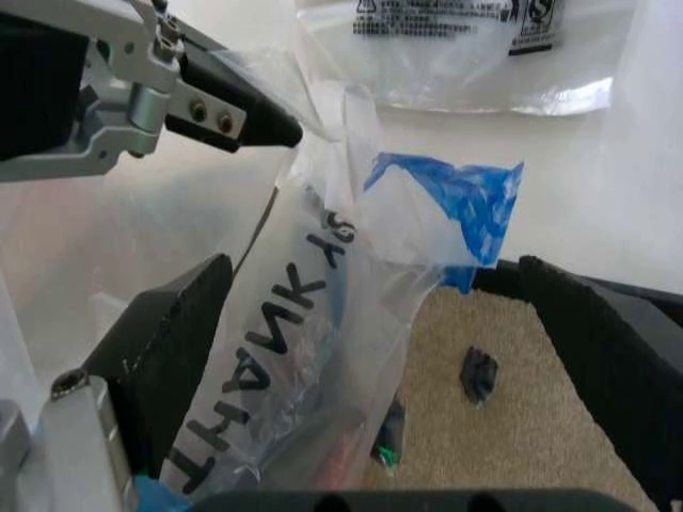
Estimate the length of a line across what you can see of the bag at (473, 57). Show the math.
Real size ≈ 31.0 cm
Opposite edges: (303, 57), (619, 57)
Apparent size = 619 - 303 = 316 px
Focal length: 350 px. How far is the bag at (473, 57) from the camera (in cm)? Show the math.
Distance = focal length × real size / apparent size = 350 × 31.0 / 316 = 34.3 cm
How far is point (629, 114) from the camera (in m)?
0.336
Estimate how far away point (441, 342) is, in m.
0.486
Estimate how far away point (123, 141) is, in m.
0.097
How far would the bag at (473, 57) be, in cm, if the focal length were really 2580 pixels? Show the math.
Distance = focal length × real size / apparent size = 2580 × 31.0 / 316 = 253.1 cm
